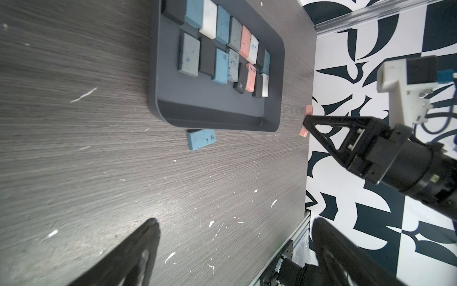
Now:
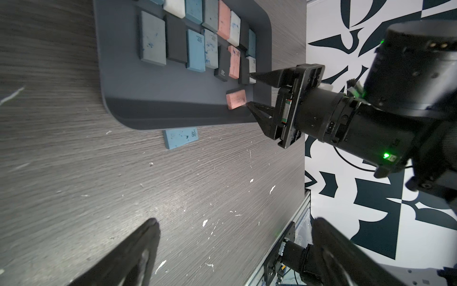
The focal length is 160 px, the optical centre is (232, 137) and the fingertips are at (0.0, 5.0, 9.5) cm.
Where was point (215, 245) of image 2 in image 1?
[218, 247]
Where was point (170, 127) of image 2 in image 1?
[196, 127]
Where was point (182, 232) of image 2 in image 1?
[192, 228]
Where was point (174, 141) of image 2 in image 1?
[196, 143]
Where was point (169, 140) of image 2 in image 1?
[192, 142]
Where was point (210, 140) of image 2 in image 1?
[223, 148]
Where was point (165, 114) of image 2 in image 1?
[194, 117]
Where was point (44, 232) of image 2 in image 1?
[90, 205]
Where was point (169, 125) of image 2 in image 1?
[196, 126]
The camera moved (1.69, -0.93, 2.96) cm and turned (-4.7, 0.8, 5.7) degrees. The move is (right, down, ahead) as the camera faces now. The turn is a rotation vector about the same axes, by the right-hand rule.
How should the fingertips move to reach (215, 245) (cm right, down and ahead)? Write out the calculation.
Same point in image 1: (218, 247)
Lens distortion: small
Corrected for the turn = (218, 247) rotated by (4.7, -0.8, -5.7) degrees = (226, 230)
Disparity in y = 230 - 245 = -15 px
Pixels from centre = 230 - 137 = 93 px
Depth = (focal length * move down - pixels from centre * move ahead) / disparity = (160 * (-0.93) - 93 * 2.96) / (-15) = (-148.8 - 275.28) / (-15) = -424.08 / (-15) = 28.3 cm
Right of the camera ≈ -3.0 cm
Down from the camera ≈ 17.8 cm
Offset = (right, down, depth) - fingertips = (-3.0, 17.8, 28.3) - (0.0, 5.0, 9.5) = (-3.0, 12.8, 18.8) cm
Between the fingers? no
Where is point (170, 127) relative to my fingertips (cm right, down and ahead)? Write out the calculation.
Same point in image 1: (196, 127)
Lens distortion: small
Corrected for the turn = (196, 127) rotated by (4.7, -0.8, -5.7) degrees = (192, 117)
Disparity in x = 192 - 170 = 22 px
Pixels from centre = 192 - 232 = -40 px
Depth = (focal length * move right - pixels from centre * move ahead) / disparity = (160 * 1.69 - (-40) * 2.96) / 22 = (270.4 - (-118.4)) / 22 = 388.8 / 22 = 17.7 cm
Right of the camera = (x - centre x) * depth / focal length = (170 - 232) * 17.7 / 160 = -6.9 cm
Down from the camera = (y - centre y) * depth / focal length = (127 - 137) * 17.7 / 160 = -1.1 cm
Offset = (right, down, depth) - fingertips = (-6.9, -1.1, 17.7) - (0.0, 5.0, 9.5) = (-6.9, -6.1, 8.2) cm
Between the fingers? no
